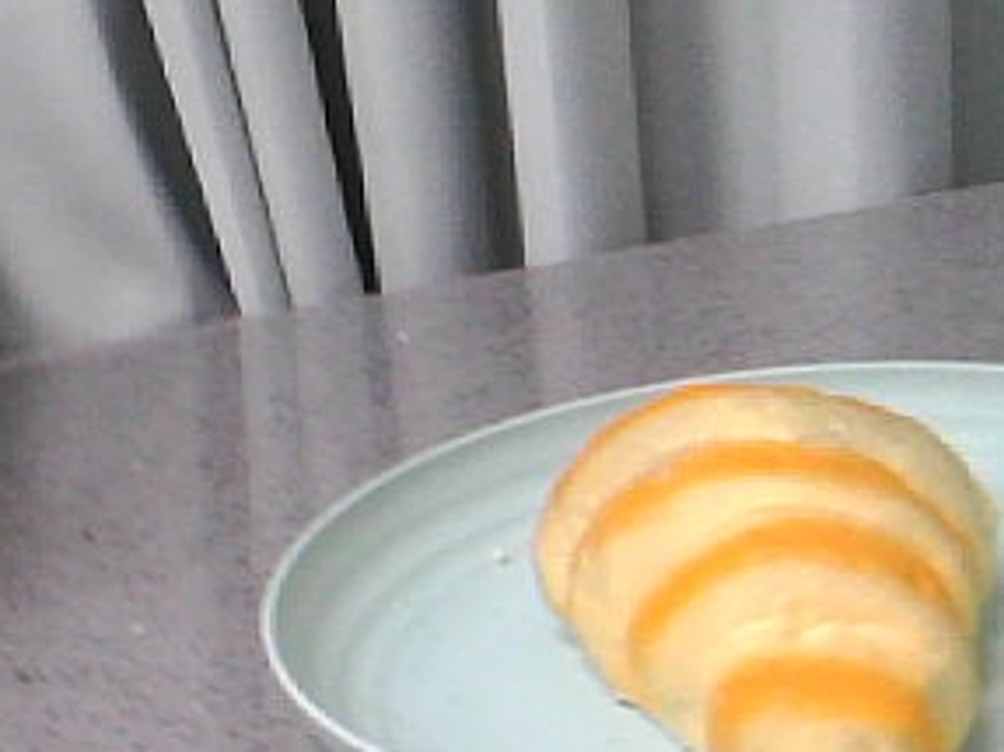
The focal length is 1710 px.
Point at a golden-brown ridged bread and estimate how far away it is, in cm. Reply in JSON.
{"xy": [767, 554], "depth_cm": 28.9}
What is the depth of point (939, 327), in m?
0.50
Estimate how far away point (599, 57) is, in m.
0.63
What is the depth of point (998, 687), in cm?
30.7
